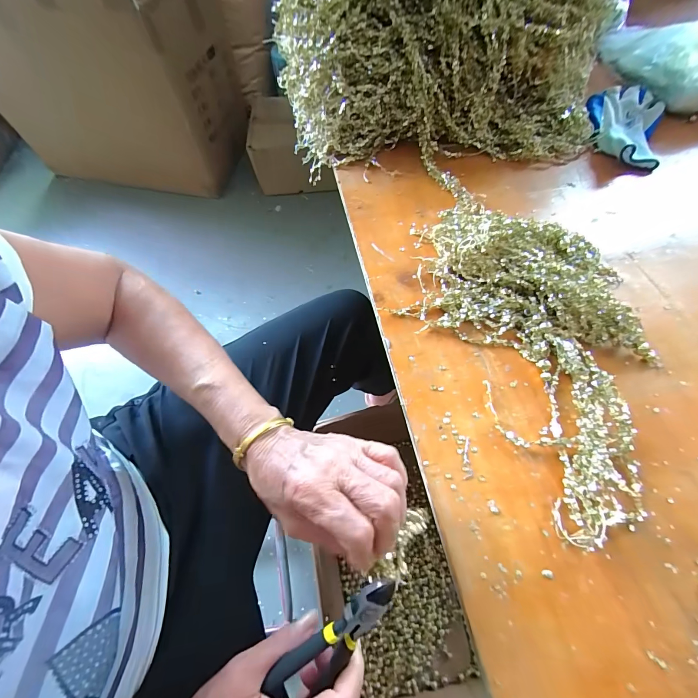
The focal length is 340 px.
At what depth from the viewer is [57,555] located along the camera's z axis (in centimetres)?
22.7

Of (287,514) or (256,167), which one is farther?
(256,167)

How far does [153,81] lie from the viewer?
838mm

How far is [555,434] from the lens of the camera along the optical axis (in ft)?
0.999

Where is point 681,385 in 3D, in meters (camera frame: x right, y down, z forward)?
(0.312, 0.033, 0.322)

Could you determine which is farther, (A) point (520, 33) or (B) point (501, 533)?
(A) point (520, 33)

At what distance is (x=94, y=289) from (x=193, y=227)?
1134 millimetres

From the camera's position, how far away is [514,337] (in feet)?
1.129

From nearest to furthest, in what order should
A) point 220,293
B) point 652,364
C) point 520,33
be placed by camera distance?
point 652,364 → point 520,33 → point 220,293

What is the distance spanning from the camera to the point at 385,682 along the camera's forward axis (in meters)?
0.666

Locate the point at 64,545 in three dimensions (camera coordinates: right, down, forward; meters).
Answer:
(-0.191, 0.131, 0.230)

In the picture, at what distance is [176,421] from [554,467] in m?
0.378

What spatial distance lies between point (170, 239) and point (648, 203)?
1398 millimetres

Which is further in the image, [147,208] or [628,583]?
[147,208]

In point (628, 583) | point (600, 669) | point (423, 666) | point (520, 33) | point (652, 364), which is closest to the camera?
point (600, 669)

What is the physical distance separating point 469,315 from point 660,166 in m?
0.389

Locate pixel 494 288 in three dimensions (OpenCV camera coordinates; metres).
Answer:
(0.153, -0.065, 0.357)

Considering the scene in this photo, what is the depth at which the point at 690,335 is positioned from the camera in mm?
348

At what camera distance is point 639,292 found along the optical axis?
1.218 ft

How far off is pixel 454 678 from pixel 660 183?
0.901 metres

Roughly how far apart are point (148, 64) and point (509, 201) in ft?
2.985

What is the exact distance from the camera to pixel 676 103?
0.493 meters

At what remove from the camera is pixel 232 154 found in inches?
49.16
